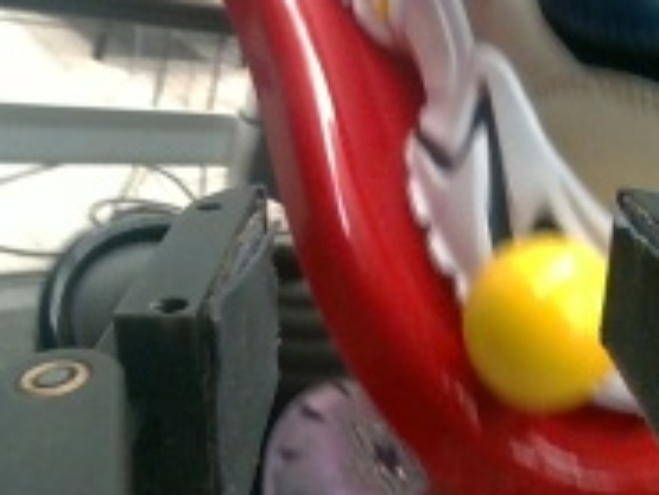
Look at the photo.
Q1. Which is nearest the camera out of the spot at column 432, row 222 and the spot at column 589, row 332?
A1. spot at column 589, row 332

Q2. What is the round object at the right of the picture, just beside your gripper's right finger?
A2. It is a shiny yellow ball.

Q3. 3000 millimeters — is the spot at column 12, row 311 closer than that to the camera?
A3. Yes.

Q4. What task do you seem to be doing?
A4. You seem to be reaching to grasp a yellow ball resting against a red object.

Q5. what depth is the spot at column 16, row 254 at
I need it in mm. Just the number.
A5. 1910

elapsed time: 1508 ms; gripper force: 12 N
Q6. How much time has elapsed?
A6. 1508 ms

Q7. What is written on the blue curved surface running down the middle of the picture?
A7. The glossy curved surface running down the middle is red, not blue, and no writing can be seen on it.

Q8. what depth is the yellow ball at column 536, row 322 at
I need it in mm. Just the number.
A8. 138

